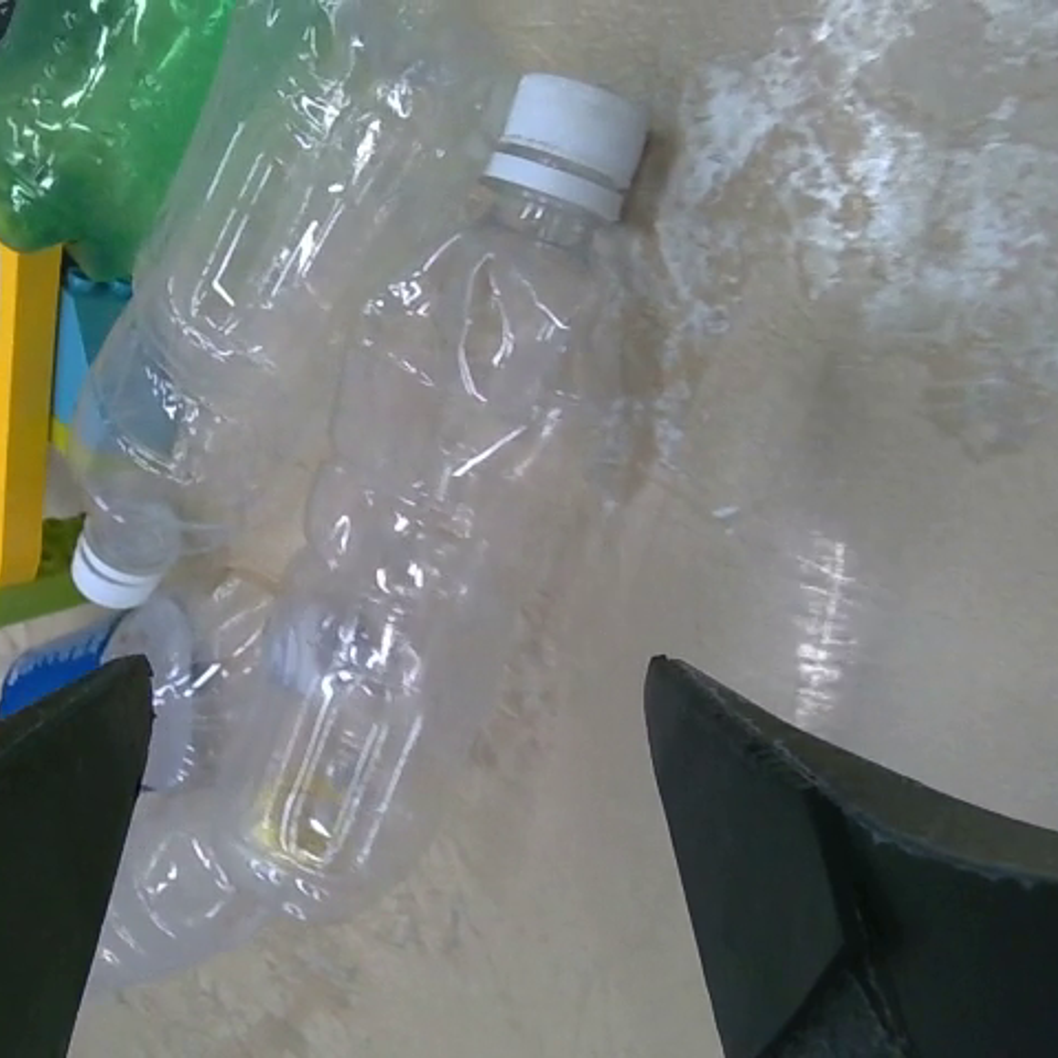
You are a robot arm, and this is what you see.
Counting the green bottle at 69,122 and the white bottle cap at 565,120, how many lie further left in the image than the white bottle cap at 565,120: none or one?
one
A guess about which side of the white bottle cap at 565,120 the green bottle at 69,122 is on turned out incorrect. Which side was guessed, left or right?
right
